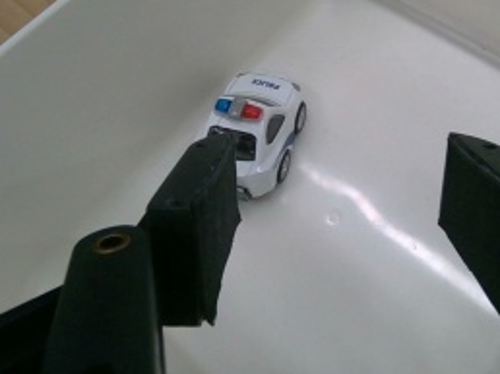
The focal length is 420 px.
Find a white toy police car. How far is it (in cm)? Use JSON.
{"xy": [260, 109], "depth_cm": 17.8}
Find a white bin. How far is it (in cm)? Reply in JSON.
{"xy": [437, 39], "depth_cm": 23.2}
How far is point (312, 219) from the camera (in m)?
0.195
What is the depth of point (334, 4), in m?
0.248
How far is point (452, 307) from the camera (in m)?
0.175
